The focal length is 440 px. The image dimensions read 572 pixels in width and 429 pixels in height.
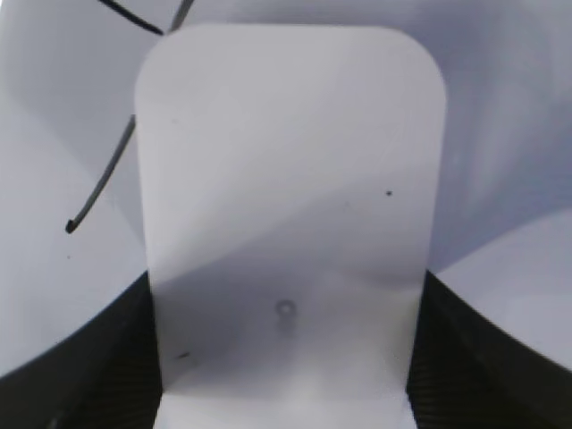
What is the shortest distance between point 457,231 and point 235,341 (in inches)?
3.21

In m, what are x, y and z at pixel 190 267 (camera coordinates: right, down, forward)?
(-0.021, 0.015, 0.093)

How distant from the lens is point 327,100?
84 millimetres

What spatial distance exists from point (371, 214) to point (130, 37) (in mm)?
81

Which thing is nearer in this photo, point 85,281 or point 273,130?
point 273,130

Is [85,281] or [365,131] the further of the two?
[85,281]

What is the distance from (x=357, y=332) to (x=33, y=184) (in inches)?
4.27

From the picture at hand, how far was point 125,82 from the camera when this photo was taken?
124 millimetres

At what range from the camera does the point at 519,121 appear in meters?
0.126

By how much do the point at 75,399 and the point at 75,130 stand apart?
0.292 ft

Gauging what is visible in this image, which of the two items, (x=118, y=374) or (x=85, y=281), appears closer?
(x=118, y=374)

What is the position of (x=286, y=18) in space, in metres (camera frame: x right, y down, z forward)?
(0.000, -0.047, 0.116)

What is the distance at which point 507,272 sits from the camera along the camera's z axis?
0.483 feet

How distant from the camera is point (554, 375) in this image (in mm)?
69

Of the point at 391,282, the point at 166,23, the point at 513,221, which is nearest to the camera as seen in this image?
the point at 391,282

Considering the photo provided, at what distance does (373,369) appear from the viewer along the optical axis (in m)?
0.103

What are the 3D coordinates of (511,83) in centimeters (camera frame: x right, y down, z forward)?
(6.2, -3.2, 12.2)

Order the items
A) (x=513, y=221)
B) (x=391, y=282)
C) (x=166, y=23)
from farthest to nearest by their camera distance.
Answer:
(x=513, y=221), (x=166, y=23), (x=391, y=282)

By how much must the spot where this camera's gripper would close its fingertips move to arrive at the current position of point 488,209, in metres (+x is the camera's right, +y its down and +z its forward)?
(0.064, -0.022, 0.017)

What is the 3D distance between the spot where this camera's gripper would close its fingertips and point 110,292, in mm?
70

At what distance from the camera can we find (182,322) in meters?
0.097

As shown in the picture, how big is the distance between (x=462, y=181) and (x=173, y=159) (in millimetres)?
90

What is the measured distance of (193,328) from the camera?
98mm

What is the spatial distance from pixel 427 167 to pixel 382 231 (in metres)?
0.016

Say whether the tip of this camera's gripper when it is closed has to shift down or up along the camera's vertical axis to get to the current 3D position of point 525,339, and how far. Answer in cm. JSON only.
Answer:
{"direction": "down", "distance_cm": 2.5}

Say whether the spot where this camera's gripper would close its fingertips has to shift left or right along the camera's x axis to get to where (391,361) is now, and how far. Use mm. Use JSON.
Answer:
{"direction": "right", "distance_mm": 25}

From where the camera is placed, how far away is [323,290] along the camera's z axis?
95 mm
